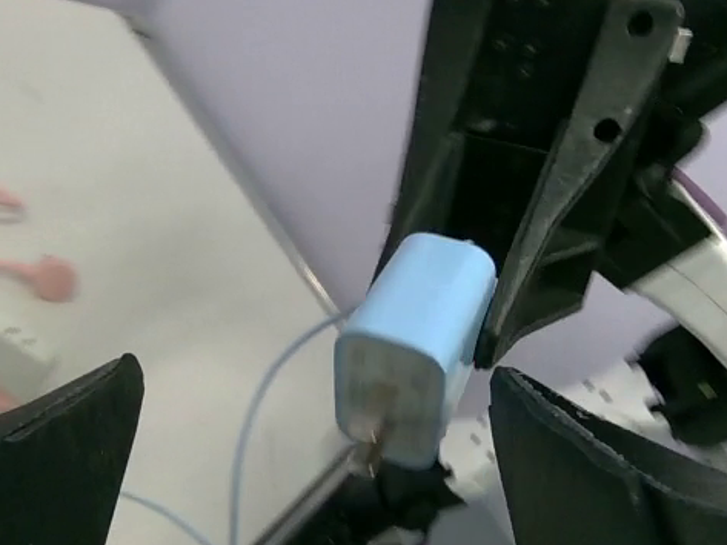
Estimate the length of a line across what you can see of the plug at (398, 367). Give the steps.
Real size ≈ 6.7 cm
Opposite edges: (366, 448), (451, 238)
Apparent size = √((451 − 366)² + (448 − 238)²) = 227 px
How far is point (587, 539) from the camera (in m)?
0.090
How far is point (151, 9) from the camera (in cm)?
93.2
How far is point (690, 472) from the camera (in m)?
0.083
